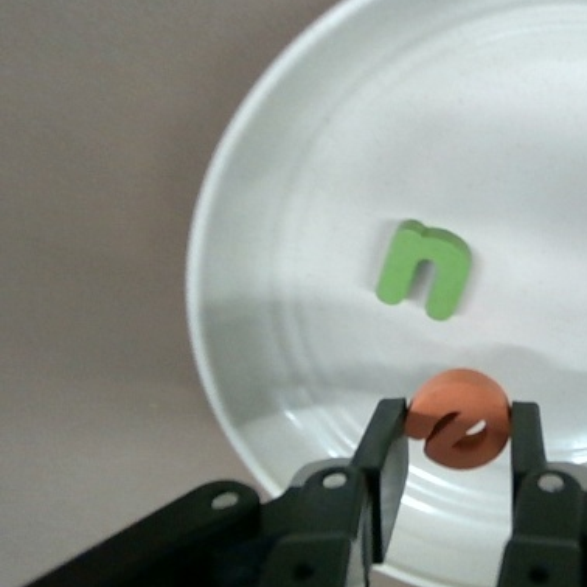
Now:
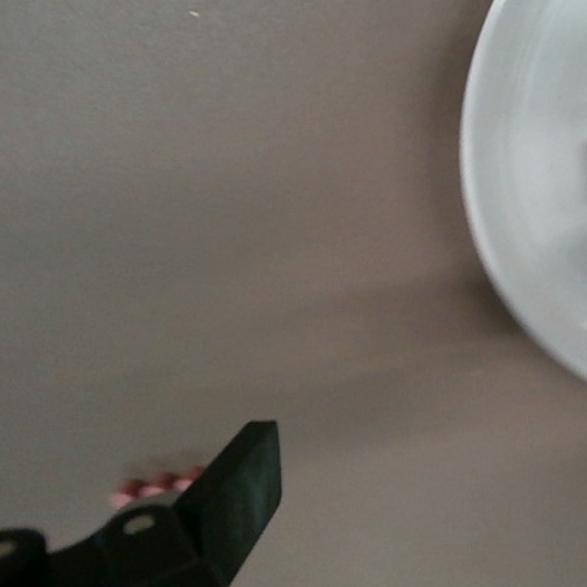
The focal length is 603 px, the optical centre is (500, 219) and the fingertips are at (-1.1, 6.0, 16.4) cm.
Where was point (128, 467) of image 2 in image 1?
out of view
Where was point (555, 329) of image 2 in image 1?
[240, 399]
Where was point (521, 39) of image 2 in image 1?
[352, 75]
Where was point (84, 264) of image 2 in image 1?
out of view
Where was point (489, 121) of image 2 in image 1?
[271, 147]
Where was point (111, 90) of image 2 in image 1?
out of view
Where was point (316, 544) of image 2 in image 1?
out of view
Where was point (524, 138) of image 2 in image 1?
[315, 183]
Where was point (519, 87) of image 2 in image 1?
[330, 126]
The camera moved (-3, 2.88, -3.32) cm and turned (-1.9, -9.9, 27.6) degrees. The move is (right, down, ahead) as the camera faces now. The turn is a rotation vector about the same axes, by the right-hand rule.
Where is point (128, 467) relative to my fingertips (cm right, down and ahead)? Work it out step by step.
In image 1: out of view, so can't triangulate
Estimated depth ≈ 24.4 cm
Right of the camera ≈ -15.3 cm
Down from the camera ≈ 10.2 cm
Offset = (right, down, depth) − fingertips = (-15.3, 10.2, 24.4) − (-1.1, 6.0, 16.4) = (-14.2, 4.2, 8.0) cm
Between the fingers? no
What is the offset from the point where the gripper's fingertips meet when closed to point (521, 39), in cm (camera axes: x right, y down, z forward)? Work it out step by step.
In image 1: (352, 75)
Lens distortion: small
Corrected for the turn = (352, 75) rotated by (1.9, 9.9, -27.6) degrees = (402, 118)
Shift in x = 402 − 521 = -119 px
Pixels from centre = 402 − 500 = -98 px
Depth = (focal length × move right − pixels from centre × move ahead) ÷ shift = (603 × (-3) − (-98) × (-3.32)) ÷ (-119) = (-1809 − 325.36) ÷ (-119) = -2134.36 ÷ (-119) = 17.9 cm
Right of the camera = (x − centre x) × depth ÷ focal length = (521 − 500) × 17.9 ÷ 603 = 0.6 cm
Down from the camera = (y − centre y) × depth ÷ focal length = (39 − 219) × 17.9 ÷ 603 = -5.3 cm
Offset = (right, down, depth) − fingertips = (0.6, -5.3, 17.9) − (-1.1, 6.0, 16.4) = (1.7, -11.3, 1.5) cm
Between the fingers? no
